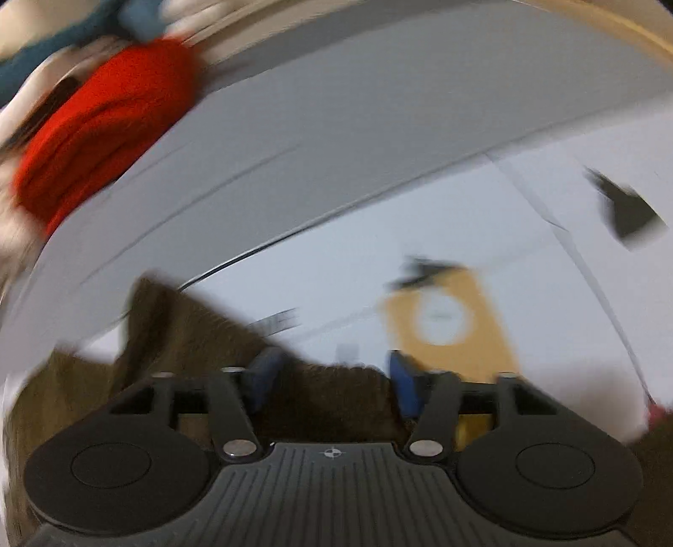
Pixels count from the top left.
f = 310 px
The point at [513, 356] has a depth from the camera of 5.4 inches.
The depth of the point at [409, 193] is 8.8 inches.
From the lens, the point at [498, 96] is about 9.8 inches away.
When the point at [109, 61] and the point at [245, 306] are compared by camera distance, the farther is the point at [109, 61].
